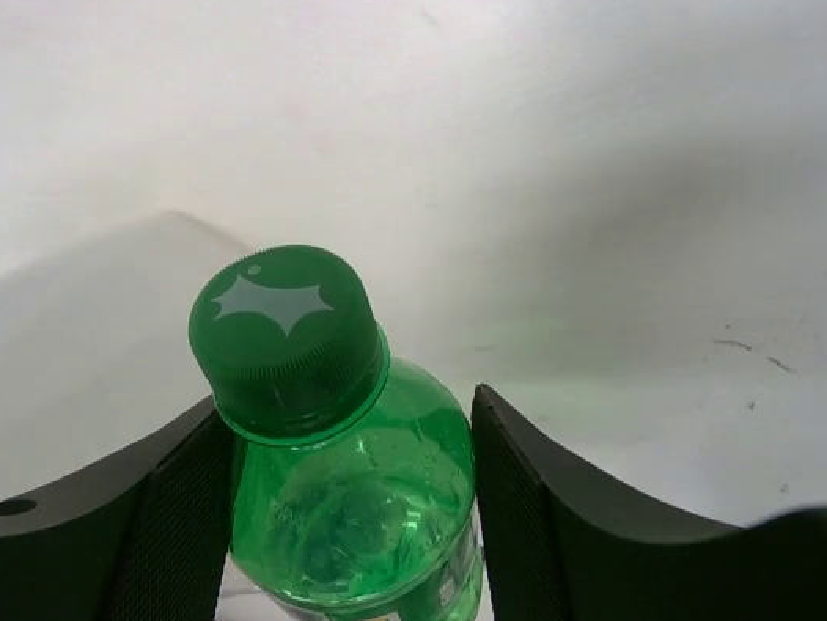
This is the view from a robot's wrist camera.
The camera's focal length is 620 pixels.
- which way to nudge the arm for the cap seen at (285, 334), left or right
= left
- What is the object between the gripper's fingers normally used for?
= It is a bottle, normally used for holding drinks.
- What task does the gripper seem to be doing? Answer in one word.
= Grasping
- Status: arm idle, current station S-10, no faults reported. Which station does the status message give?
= Station S-10
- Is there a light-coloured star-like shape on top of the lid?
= Yes, there is a pale star-like shape on top of the lid.
